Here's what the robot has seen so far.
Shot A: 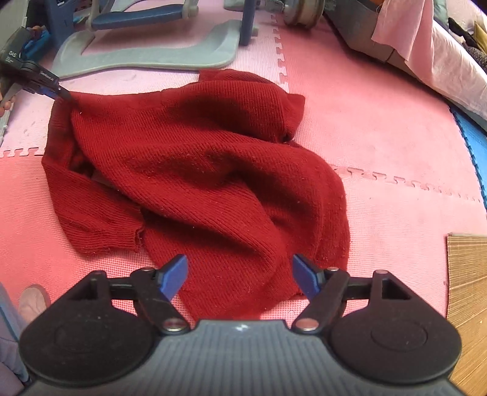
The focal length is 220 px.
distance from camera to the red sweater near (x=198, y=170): 357 mm
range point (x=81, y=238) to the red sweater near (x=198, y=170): 252 mm
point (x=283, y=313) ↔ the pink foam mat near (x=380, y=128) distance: 537 mm
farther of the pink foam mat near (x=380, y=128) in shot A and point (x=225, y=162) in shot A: the pink foam mat near (x=380, y=128) in shot A
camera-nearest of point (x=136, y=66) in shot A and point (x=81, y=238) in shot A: point (x=81, y=238) in shot A
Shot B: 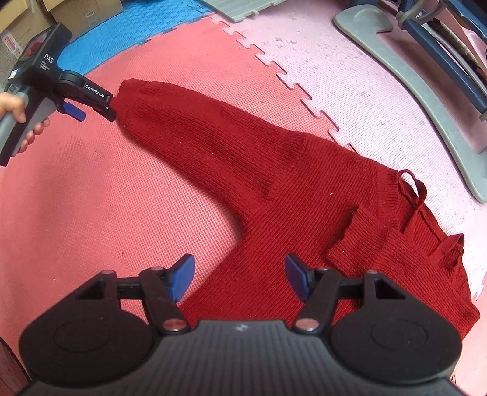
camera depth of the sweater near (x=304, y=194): 316 mm
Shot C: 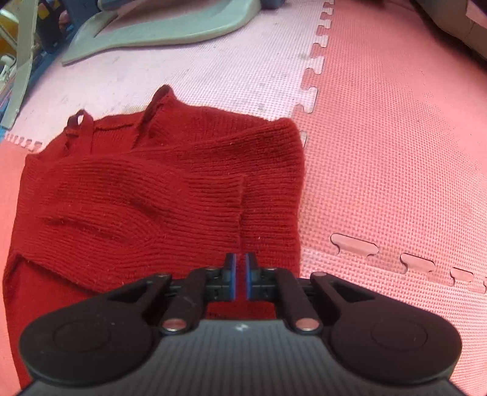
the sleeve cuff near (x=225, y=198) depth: 191 mm
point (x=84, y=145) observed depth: 272 mm
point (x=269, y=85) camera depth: 263 mm
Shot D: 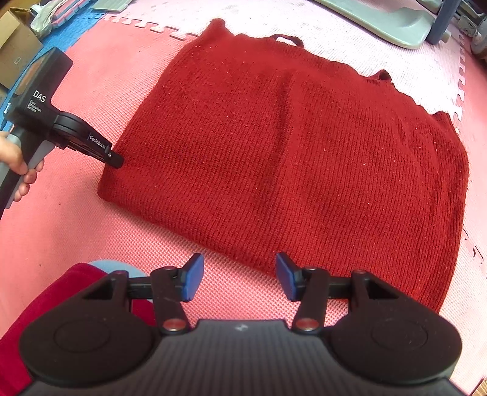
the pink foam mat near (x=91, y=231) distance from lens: 295 mm
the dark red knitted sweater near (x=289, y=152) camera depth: 239 mm
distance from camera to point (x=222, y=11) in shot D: 349 mm
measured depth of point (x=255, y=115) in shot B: 368 mm
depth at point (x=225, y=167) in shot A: 362 mm
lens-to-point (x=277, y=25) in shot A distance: 648 mm
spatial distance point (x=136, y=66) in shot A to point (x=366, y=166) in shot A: 656 mm
